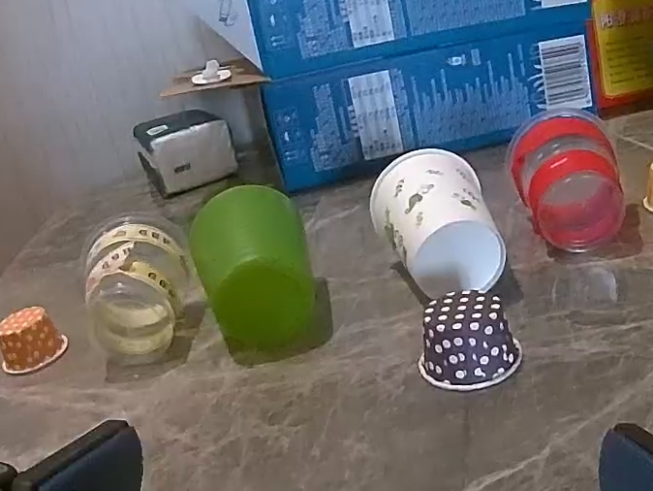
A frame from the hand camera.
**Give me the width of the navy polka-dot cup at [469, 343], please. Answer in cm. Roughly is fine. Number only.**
5

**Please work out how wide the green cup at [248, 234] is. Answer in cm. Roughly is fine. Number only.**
6

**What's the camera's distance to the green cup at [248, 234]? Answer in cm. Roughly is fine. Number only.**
39

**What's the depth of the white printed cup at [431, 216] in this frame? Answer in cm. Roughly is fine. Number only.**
38

